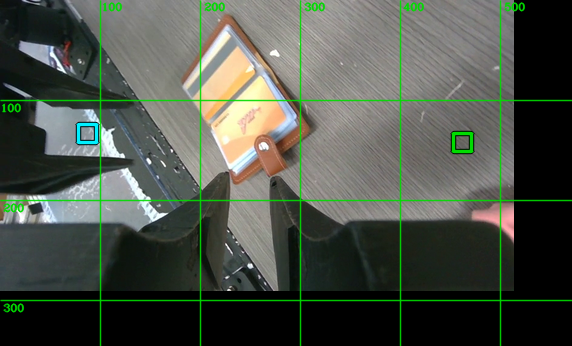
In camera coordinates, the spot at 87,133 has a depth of 0.485 metres.
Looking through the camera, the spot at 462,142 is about 0.189 metres away.
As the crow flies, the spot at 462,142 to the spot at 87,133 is 0.550 metres.
